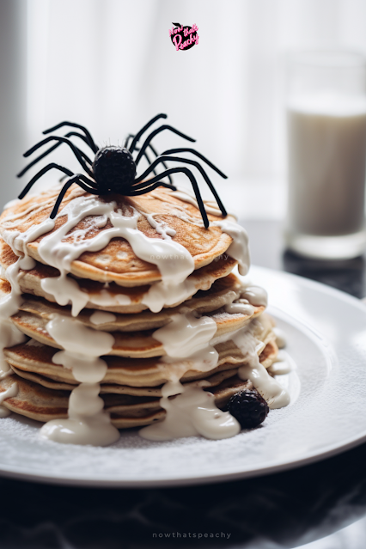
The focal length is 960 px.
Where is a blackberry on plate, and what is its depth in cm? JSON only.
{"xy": [248, 408], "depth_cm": 43.9}
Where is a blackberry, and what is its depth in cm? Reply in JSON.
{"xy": [114, 169], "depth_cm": 46.7}
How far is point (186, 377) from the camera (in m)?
0.452
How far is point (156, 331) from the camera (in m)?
0.444
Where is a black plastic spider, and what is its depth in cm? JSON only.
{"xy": [120, 166], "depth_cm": 46.7}
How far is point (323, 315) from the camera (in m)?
0.552
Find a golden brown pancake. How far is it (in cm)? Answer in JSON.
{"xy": [128, 365], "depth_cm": 44.2}
